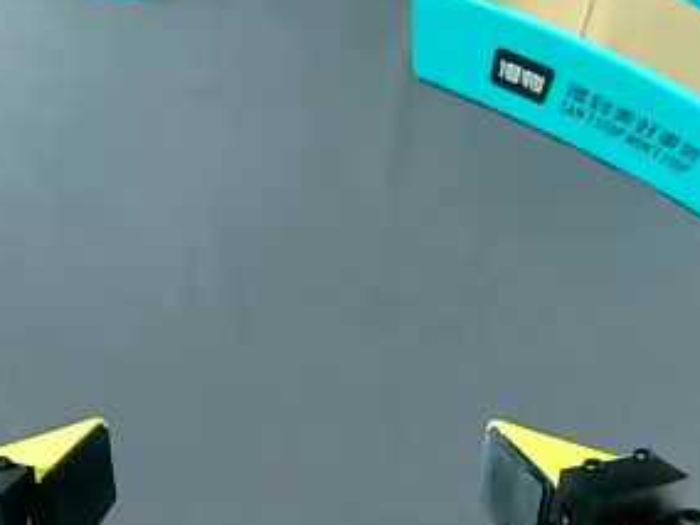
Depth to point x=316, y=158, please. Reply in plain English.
Point x=316, y=158 is at a depth of 0.502 m.
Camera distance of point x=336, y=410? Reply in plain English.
The depth at point x=336, y=410 is 0.437 m.
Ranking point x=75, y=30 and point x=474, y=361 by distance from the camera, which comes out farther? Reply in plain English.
Between point x=75, y=30 and point x=474, y=361, the greater distance from the camera belongs to point x=75, y=30.
